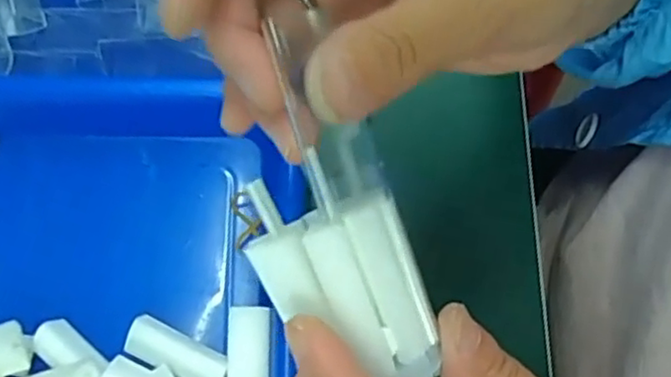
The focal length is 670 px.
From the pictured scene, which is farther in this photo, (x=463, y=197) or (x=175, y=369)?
(x=463, y=197)

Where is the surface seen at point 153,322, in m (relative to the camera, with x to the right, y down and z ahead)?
(-0.081, 0.059, 0.294)

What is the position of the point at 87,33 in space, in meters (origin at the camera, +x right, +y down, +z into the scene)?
(-0.120, -0.075, 0.321)

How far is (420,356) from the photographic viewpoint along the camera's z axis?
0.605 feet

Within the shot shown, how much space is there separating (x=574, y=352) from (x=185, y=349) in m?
0.18

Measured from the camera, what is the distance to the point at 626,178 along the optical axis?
1.016 ft

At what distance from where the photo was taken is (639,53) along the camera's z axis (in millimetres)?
253

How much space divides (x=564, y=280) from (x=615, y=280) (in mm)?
34

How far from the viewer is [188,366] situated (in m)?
0.28

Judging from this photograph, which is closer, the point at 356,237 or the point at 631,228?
the point at 356,237

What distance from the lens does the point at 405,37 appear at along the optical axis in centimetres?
16.0

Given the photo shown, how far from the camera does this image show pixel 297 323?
0.541 ft

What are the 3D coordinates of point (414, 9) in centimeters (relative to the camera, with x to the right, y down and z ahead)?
(1.9, -4.3, 16.2)

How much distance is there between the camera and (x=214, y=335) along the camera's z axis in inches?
11.69

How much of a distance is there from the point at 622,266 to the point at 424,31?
19.2 cm

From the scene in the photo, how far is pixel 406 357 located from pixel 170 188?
6.96 inches

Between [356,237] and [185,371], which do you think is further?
[185,371]

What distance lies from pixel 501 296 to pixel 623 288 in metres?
0.05

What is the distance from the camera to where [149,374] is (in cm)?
27.4

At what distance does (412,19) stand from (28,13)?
0.23 m

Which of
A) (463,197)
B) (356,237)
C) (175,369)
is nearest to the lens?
(356,237)

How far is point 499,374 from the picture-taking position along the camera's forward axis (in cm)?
18.9

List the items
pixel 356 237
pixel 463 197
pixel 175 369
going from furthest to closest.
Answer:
pixel 463 197 → pixel 175 369 → pixel 356 237
